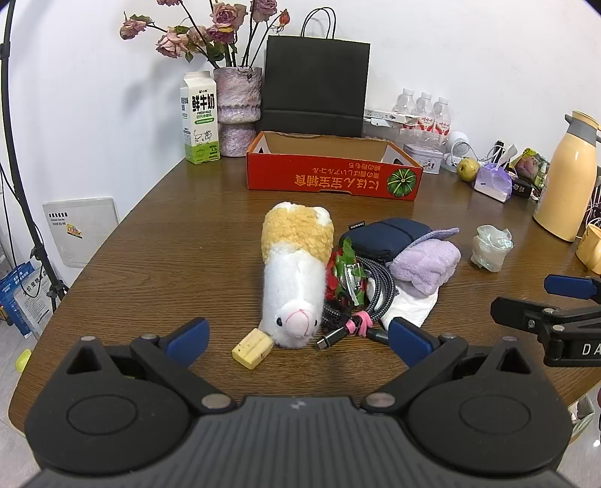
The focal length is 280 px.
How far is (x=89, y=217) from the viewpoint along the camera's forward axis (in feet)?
2.836

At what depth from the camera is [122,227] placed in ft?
1.246

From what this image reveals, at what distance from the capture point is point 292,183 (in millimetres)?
495

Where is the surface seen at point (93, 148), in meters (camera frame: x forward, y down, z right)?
(0.732, -0.354, -0.715)

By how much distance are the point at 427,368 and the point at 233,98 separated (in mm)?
685

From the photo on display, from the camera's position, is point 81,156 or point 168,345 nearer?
point 168,345

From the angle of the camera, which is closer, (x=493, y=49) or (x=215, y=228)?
(x=215, y=228)

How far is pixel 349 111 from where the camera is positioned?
2.070 ft

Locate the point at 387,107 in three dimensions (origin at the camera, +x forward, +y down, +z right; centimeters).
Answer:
(73.0, -42.6, 26.5)

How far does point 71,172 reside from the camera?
0.766m

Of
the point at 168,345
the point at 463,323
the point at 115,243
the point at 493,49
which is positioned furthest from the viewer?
the point at 493,49

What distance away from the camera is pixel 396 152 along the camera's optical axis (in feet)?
1.982

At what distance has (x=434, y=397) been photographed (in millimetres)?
56

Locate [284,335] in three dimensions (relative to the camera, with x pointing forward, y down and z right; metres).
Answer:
(0.207, 0.065, -0.011)

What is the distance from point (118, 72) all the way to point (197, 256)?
0.766 m

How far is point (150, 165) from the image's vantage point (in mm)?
793

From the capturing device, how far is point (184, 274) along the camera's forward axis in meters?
0.299

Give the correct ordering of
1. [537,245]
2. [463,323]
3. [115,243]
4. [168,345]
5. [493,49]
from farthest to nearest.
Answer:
[493,49], [537,245], [115,243], [463,323], [168,345]

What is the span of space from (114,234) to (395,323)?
408 millimetres

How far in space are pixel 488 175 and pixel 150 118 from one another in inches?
38.73

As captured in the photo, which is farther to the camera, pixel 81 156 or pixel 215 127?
pixel 81 156

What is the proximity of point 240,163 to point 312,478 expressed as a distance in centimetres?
67.5

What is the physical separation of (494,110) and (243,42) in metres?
0.840
